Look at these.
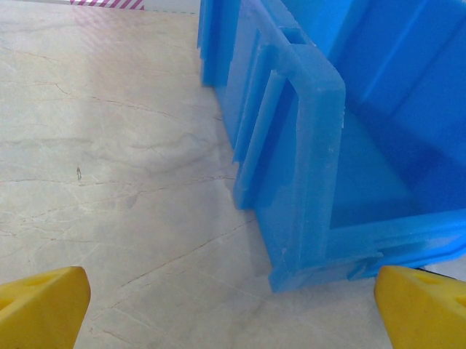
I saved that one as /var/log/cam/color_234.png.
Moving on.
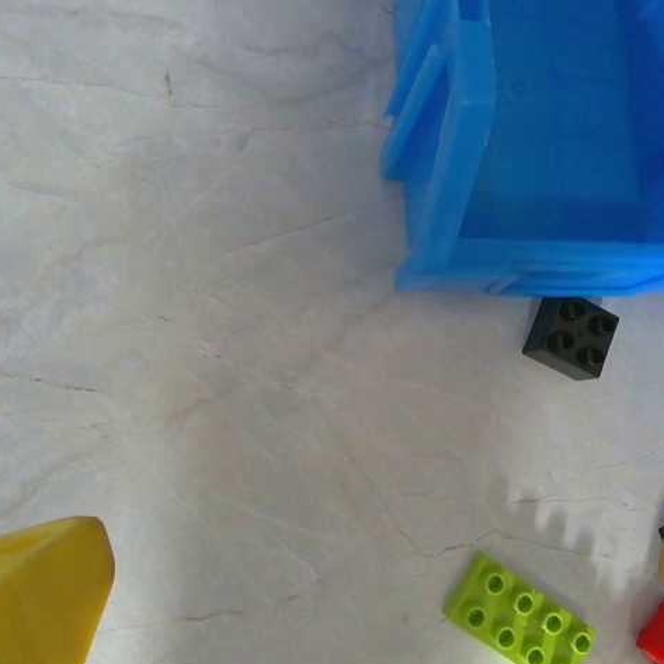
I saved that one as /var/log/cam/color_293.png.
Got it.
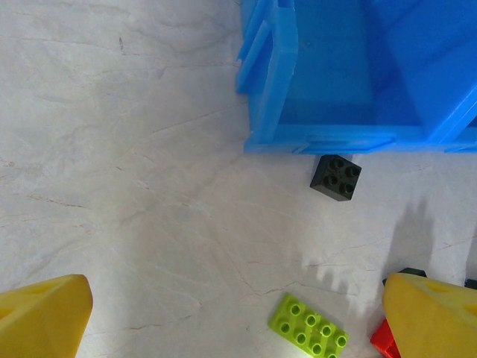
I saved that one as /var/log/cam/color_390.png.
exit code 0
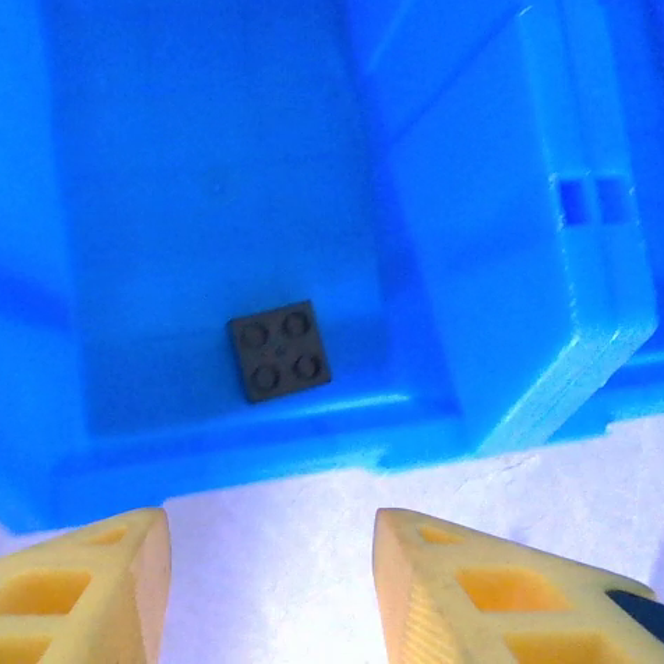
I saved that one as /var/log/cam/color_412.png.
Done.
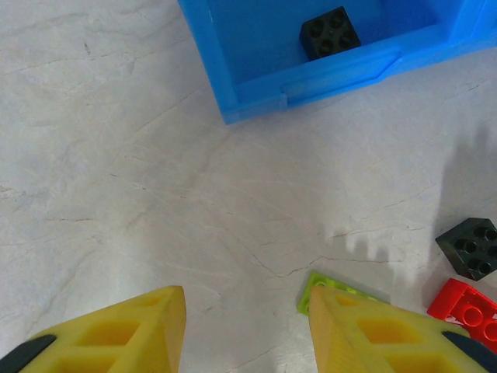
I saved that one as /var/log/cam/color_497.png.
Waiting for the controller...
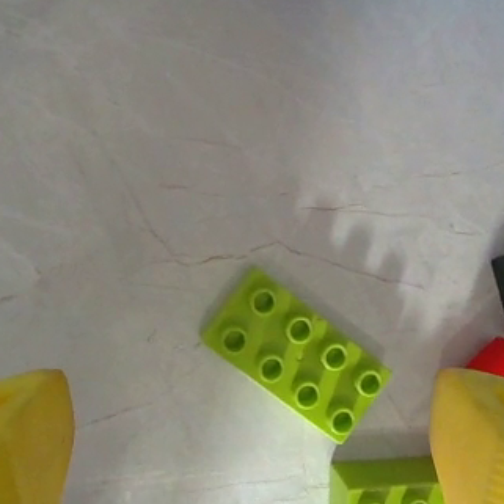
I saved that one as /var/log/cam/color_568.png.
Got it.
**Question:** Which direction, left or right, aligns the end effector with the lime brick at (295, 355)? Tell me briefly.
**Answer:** Right for the lime brick at (295, 355).

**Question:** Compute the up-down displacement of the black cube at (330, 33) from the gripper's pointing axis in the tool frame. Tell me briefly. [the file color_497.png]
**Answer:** A correction of 0.077 m up.

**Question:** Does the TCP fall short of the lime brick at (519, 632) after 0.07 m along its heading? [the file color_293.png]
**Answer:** Yes

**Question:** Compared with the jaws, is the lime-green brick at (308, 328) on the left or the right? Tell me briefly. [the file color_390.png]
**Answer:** Right, as far as I can tell.

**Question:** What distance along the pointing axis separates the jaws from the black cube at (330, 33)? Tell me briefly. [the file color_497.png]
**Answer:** 0.173 m or so.

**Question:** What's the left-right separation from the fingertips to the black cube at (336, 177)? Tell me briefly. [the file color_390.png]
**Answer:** It's 0.086 m to the right.

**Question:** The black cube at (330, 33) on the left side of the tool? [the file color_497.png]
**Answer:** No

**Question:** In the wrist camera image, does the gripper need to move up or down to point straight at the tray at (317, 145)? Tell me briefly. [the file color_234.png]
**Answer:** Up from the camera's view.

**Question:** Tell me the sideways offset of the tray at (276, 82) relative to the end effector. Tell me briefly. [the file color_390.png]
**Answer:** Maybe 0.023 m to the right.

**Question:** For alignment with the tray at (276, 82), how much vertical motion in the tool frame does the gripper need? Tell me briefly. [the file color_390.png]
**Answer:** Moving 0.049 m up aligns it.

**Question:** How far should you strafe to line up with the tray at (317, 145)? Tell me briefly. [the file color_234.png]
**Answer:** Looks like 0.029 m to the right.

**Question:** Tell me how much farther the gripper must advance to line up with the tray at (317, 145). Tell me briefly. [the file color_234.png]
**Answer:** About 0.022 m.

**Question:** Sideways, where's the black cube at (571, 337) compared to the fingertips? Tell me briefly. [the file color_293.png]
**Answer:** It comes to 0.086 m to the right.

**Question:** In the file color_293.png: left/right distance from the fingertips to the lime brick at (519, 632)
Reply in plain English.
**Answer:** 0.059 m to the right to line up with the lime brick at (519, 632).

